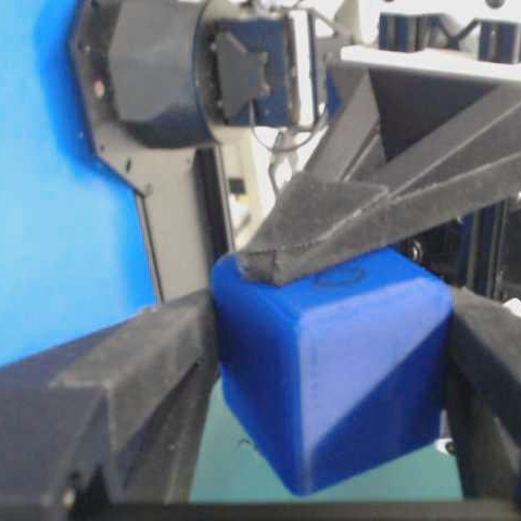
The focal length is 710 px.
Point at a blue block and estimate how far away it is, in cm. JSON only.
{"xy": [325, 370], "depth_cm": 12.0}
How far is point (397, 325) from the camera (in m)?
0.125
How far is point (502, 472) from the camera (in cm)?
11.7
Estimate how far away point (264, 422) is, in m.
0.134
